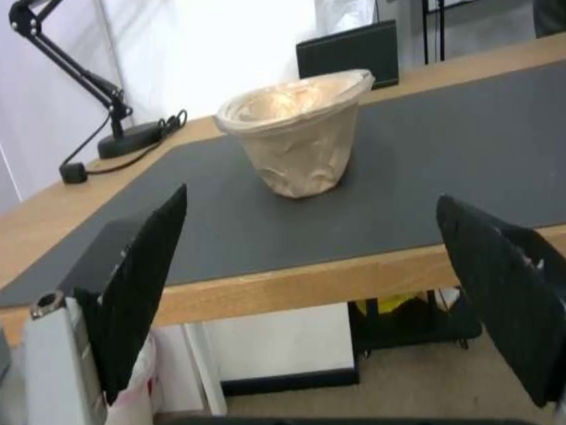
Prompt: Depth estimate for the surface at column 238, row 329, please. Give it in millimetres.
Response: 1134 millimetres

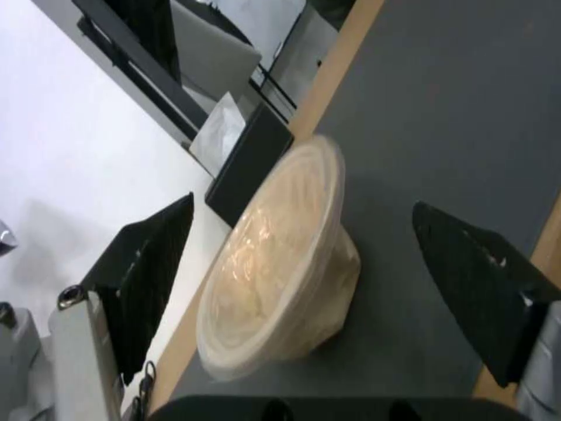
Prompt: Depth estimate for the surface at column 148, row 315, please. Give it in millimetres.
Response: 93 millimetres

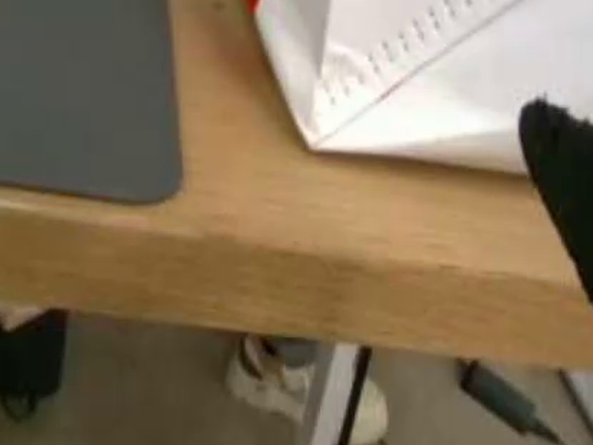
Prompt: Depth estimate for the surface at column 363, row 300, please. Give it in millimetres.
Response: 186 millimetres

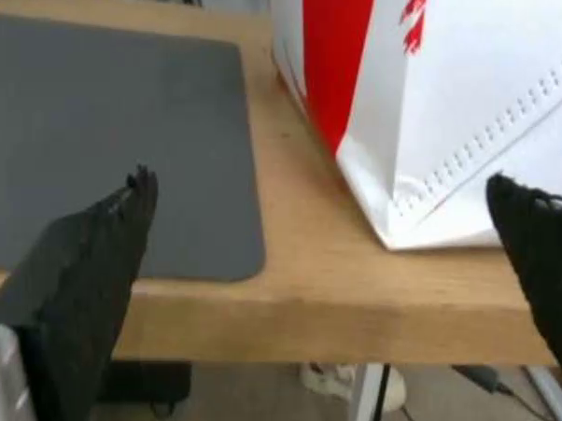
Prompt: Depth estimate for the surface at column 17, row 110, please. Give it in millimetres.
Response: 272 millimetres

